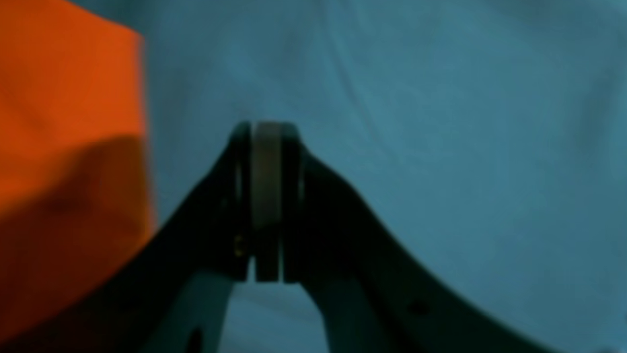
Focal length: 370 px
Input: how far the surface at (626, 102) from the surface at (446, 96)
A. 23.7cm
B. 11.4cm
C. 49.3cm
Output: B
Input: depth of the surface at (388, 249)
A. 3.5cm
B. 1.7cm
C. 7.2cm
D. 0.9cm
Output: C
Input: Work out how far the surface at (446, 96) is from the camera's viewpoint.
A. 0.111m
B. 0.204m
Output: B
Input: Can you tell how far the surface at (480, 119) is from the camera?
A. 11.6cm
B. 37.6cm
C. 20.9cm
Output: C
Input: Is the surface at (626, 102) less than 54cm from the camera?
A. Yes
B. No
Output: A
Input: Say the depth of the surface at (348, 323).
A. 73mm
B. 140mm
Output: A
